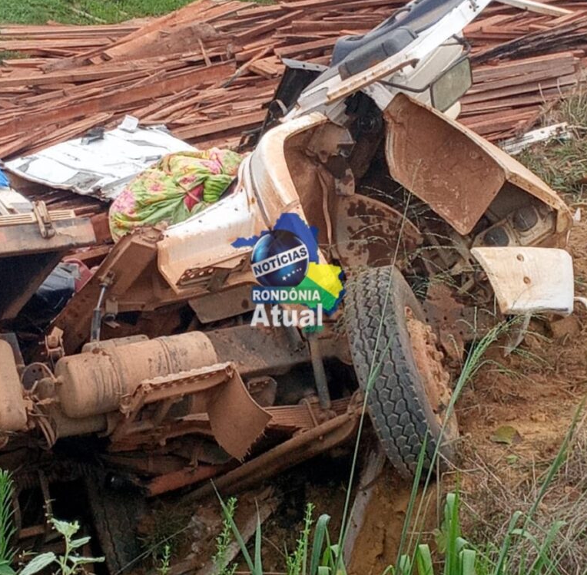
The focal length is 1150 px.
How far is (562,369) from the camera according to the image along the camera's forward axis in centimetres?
615

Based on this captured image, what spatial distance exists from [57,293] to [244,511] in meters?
1.52

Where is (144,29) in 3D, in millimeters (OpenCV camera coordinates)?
(-1627, -2811, 12453)

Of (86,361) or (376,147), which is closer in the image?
(86,361)

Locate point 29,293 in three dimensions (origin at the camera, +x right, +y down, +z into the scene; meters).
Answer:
(-1.23, 0.03, 5.35)

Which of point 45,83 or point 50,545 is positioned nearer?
point 50,545

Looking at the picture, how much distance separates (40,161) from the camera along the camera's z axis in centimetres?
825

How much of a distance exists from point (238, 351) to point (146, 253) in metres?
0.67

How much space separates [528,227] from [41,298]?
2627 mm

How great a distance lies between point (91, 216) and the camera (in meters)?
7.43

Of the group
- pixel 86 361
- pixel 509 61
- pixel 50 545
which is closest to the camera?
pixel 86 361

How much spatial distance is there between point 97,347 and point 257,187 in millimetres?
1122

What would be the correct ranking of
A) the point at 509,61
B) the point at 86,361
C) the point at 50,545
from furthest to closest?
the point at 509,61 → the point at 50,545 → the point at 86,361

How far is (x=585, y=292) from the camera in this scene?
264 inches

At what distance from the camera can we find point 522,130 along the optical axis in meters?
9.36

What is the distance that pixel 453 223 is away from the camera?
5976 mm

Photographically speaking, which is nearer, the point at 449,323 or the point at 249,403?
the point at 249,403

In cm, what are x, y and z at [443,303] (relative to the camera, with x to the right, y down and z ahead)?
(78, 8, 603)

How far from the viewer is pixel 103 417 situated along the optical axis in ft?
16.6

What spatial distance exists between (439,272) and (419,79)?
1.06 metres

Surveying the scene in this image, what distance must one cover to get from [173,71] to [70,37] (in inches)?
80.8

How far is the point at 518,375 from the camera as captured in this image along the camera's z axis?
609cm

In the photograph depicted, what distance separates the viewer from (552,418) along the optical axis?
5.74 metres
